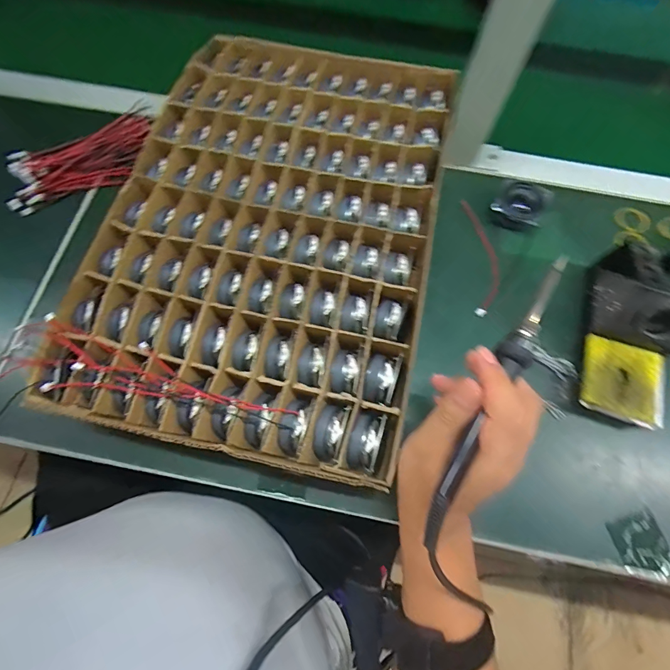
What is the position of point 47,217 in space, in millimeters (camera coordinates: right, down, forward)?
(-308, -126, 396)

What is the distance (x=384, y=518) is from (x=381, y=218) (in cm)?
27.3

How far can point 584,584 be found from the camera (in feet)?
2.958

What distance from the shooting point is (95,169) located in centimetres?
39.0

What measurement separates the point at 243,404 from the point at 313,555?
27.8cm

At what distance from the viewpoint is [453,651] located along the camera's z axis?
0.828 feet

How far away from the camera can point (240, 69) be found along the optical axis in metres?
0.401

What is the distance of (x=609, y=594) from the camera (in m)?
0.893

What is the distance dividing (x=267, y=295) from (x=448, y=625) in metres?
0.284

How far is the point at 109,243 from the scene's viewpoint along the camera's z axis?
0.338 m

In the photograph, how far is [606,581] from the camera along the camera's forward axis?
895 mm

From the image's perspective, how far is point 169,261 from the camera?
1.098 feet

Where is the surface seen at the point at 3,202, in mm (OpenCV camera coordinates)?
(-345, -138, 385)

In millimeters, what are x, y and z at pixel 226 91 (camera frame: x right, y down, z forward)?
(-113, -253, 384)

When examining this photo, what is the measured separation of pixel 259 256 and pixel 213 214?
0.212 feet

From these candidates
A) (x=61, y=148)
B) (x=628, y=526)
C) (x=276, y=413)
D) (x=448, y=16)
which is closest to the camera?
(x=276, y=413)

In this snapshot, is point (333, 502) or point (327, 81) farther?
point (327, 81)

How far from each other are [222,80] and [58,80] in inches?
7.58

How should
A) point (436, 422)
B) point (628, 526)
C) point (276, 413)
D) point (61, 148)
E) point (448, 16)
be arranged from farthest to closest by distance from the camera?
1. point (448, 16)
2. point (61, 148)
3. point (628, 526)
4. point (276, 413)
5. point (436, 422)

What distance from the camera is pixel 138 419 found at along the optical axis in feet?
0.966

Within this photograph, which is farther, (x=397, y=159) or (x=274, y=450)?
(x=397, y=159)

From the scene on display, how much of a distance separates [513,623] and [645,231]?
3.198ft
